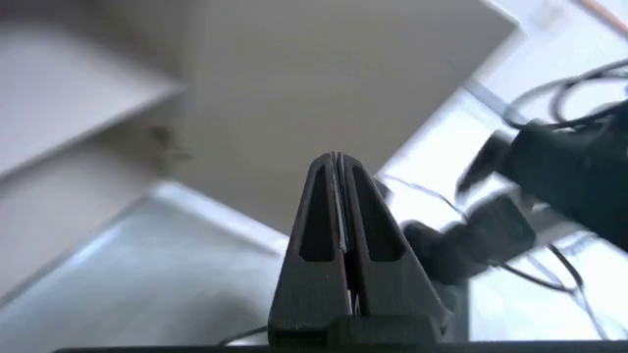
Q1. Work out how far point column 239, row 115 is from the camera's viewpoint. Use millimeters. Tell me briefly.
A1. Relative to the camera, point column 239, row 115 sits at a depth of 560 millimetres.

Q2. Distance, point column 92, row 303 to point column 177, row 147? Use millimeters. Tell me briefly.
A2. The 3D distance between point column 92, row 303 and point column 177, row 147 comes to 367 millimetres.

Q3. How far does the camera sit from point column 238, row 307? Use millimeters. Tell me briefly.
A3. Relative to the camera, point column 238, row 307 sits at a depth of 814 millimetres.

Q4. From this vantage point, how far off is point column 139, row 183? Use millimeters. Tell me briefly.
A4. Looking through the camera, point column 139, row 183 is about 727 millimetres away.

